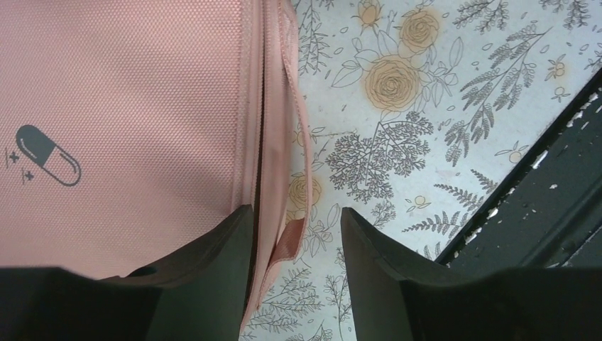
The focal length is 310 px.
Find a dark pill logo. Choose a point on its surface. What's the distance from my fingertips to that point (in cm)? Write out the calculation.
Where the fingertips would meet: at (297, 212), depth ≈ 14.9 cm
Dark pill logo: at (38, 147), depth ≈ 15.6 cm
Forward = object depth − fingertip depth = 15.6 − 14.9 = 0.7 cm
Right of the fingertips ≈ -13.4 cm
Down from the fingertips ≈ -3.2 cm
Straight-line distance = √(forward² + right² + down²) = √(0.7² + (-13.4)² + (-3.2)²) = 13.8 cm
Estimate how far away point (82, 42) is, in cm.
14.4
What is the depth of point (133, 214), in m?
0.161
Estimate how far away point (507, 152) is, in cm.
21.9
